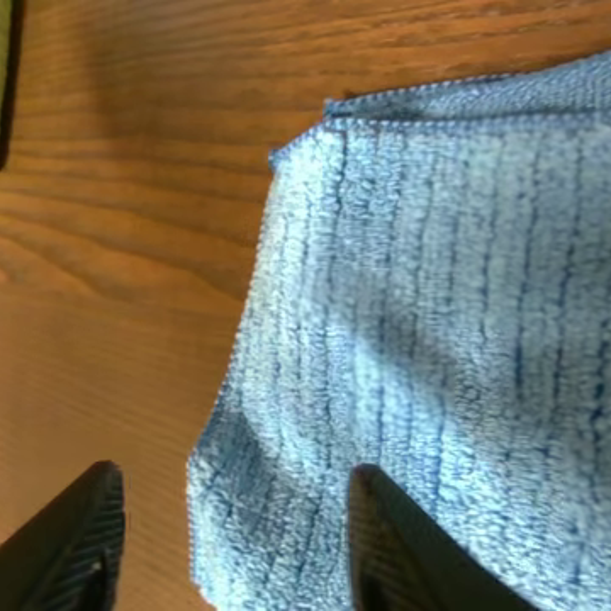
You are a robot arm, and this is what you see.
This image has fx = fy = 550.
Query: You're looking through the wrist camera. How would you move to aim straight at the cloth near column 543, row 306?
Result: The offset is 7.2 centimetres to the right and 1.8 centimetres up.
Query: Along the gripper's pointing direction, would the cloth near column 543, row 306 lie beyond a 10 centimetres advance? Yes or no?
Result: No.
